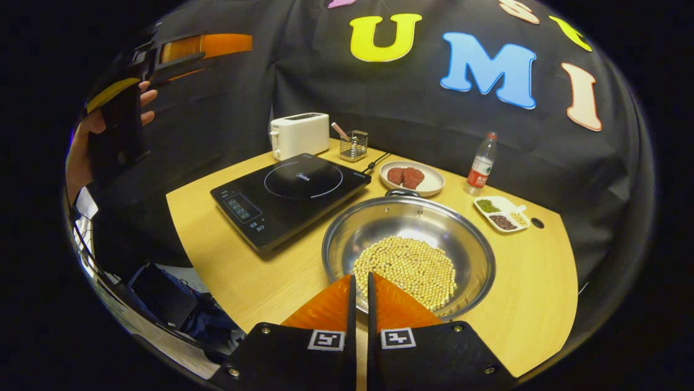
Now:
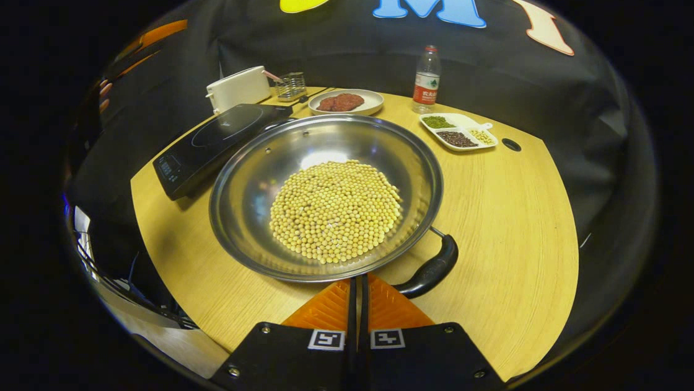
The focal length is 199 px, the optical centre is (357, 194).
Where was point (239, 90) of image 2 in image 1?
[304, 136]
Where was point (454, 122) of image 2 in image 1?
[499, 206]
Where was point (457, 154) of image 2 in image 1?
[502, 235]
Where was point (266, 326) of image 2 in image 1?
on the gripper
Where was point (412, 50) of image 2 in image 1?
[469, 128]
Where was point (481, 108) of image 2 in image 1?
[515, 189]
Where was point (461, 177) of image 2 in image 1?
[506, 255]
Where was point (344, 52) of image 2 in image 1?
[408, 121]
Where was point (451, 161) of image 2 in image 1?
[499, 242]
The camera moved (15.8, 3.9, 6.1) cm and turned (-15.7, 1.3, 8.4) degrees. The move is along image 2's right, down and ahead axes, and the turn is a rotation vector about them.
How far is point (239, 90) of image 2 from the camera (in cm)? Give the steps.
Match in image 1: (304, 136)
Lens distortion: too large to triangulate
Depth ≈ 48.1 cm
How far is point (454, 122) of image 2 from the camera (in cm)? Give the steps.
Match in image 1: (499, 206)
Lens distortion: too large to triangulate
Depth ≈ 39.9 cm
